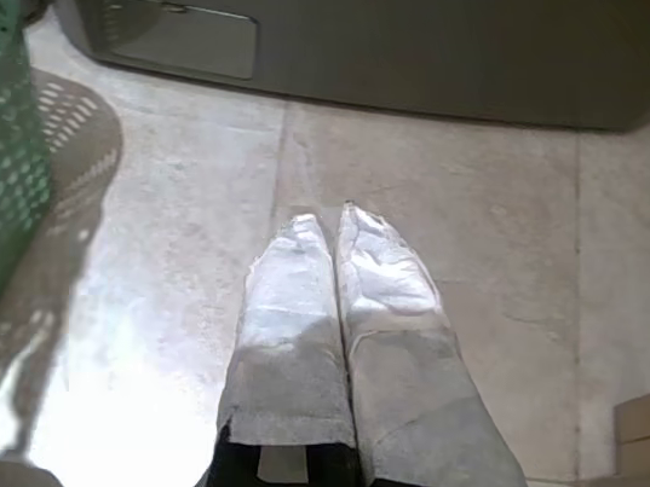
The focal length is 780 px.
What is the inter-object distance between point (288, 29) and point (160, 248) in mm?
256

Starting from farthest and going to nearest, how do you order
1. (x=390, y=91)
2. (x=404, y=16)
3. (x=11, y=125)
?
(x=390, y=91) → (x=404, y=16) → (x=11, y=125)

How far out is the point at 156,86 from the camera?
2.847 ft

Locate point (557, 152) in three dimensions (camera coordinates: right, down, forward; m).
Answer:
(0.256, -0.100, 0.893)

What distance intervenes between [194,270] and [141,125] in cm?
17.7

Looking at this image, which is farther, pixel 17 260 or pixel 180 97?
pixel 180 97

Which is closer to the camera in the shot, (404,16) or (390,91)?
(404,16)

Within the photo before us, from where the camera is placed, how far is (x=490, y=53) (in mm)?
754

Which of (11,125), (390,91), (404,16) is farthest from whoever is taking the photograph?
(390,91)

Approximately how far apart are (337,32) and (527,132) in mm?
272

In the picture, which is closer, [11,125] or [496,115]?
[11,125]

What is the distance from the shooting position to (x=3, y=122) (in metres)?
0.575

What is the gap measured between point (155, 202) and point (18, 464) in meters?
0.297

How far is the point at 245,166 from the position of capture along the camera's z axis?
0.849 m

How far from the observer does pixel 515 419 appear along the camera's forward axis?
2.603 ft

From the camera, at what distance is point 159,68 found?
2.758ft

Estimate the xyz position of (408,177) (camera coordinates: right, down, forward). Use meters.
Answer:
(0.089, -0.072, 0.866)

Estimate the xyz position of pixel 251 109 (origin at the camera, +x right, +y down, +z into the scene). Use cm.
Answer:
(-8.4, -14.9, 87.3)

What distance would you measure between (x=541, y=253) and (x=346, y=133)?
24.6 cm

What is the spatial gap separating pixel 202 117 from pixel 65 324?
270 mm

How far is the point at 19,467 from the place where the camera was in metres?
0.720

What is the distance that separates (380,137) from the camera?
0.878 m

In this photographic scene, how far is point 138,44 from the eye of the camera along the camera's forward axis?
2.652ft
